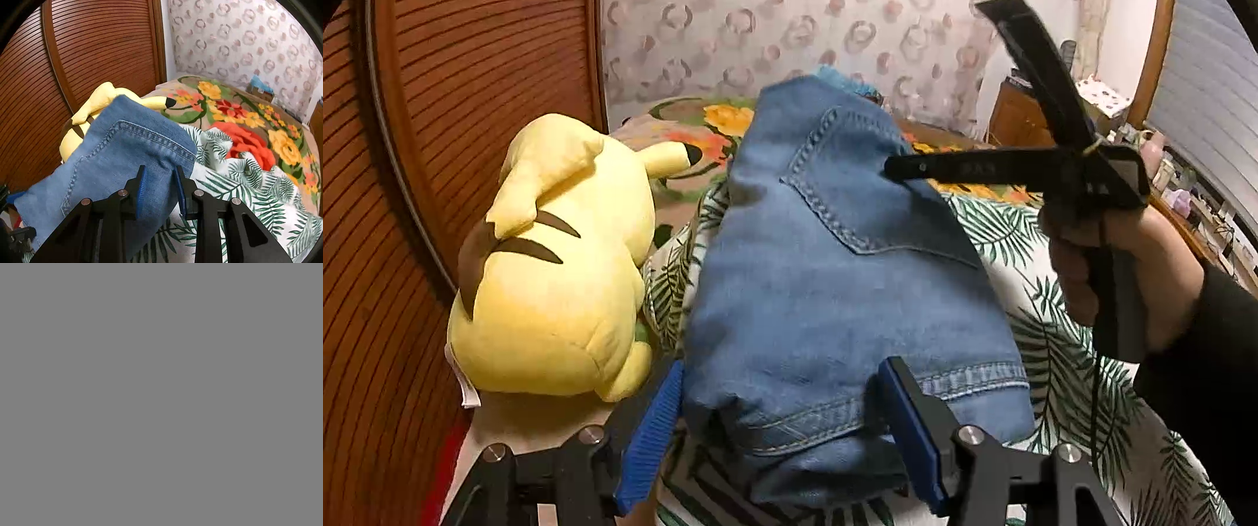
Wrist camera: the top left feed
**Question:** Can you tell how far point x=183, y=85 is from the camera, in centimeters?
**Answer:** 84 centimeters.

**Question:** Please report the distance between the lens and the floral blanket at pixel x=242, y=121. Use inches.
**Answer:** 23 inches.

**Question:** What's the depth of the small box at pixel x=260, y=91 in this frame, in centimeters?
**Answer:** 98 centimeters.

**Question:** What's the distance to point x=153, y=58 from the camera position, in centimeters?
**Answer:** 69 centimeters.

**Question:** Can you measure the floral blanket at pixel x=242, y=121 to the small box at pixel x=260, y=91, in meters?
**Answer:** 0.90 meters.

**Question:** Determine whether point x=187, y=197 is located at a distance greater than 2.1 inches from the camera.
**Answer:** Yes.

